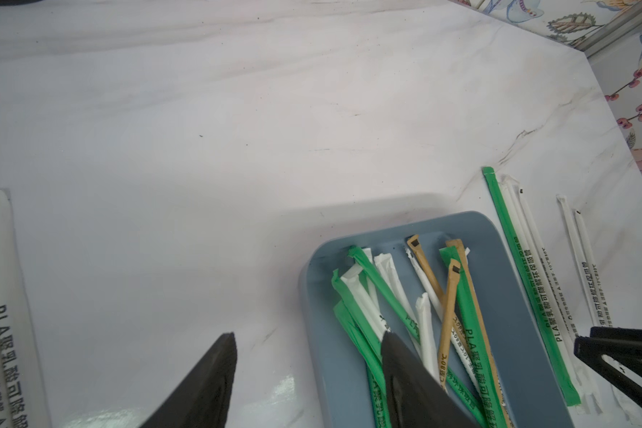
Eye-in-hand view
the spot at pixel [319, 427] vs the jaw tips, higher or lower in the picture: Lower.
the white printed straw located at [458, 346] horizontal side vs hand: Right.
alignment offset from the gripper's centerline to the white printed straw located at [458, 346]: Right: 12.2cm, then down: 9.4cm.
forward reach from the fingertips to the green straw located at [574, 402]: 7.1cm.
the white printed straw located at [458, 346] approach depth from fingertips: 6.9cm.
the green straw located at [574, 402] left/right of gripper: Right.
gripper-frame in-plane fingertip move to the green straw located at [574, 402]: Right: 26.0cm, then down: 17.6cm.
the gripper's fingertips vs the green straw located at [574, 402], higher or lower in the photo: Higher.
